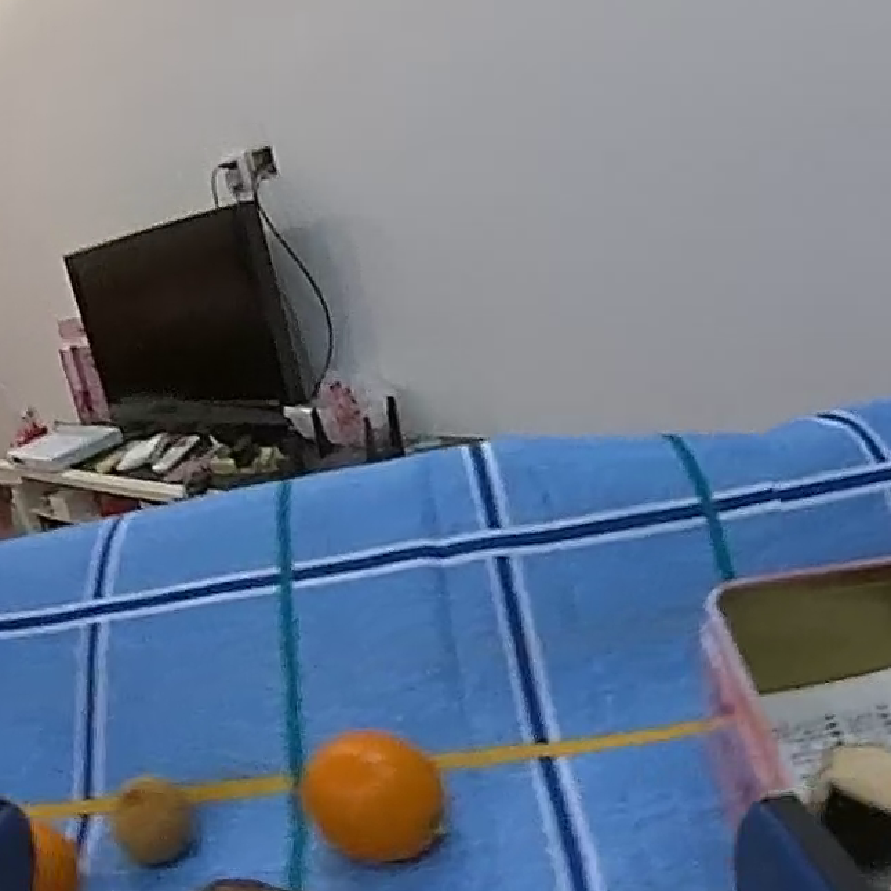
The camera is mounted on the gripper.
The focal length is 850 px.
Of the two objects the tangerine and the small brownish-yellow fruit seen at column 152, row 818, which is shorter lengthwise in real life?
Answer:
small brownish-yellow fruit
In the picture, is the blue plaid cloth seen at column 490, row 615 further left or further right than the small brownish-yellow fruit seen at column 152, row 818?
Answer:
right
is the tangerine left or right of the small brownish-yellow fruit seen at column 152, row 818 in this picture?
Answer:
right
